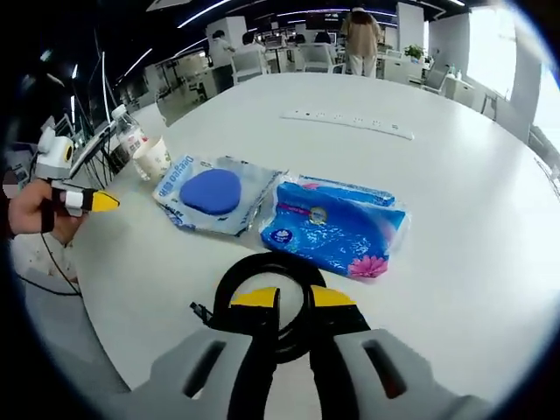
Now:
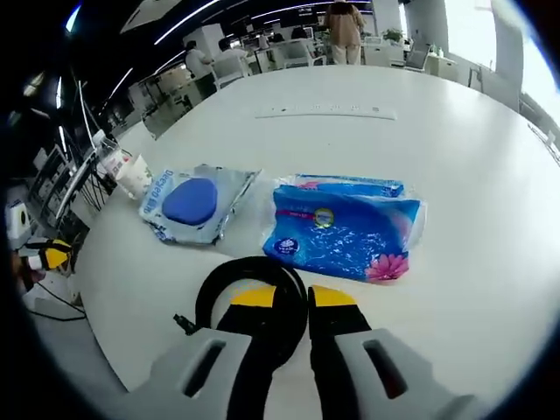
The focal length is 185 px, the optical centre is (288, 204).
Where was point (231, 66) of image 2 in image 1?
[250, 61]
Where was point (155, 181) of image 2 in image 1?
[174, 165]
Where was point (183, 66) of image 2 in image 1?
[202, 54]
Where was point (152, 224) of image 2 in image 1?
[167, 208]
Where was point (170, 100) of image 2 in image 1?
[184, 85]
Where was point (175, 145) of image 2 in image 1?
[193, 132]
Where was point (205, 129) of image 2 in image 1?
[225, 121]
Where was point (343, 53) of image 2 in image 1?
[360, 63]
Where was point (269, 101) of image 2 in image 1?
[291, 102]
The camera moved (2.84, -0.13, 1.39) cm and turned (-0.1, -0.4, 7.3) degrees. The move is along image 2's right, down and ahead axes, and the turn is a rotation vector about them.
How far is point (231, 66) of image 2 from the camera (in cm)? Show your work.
In image 1: (250, 61)
Lens distortion: too large to triangulate
Depth by eye: about 172.1 cm
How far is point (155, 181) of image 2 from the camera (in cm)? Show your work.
In image 1: (174, 165)
Lens distortion: too large to triangulate
Depth by eye: about 25.9 cm
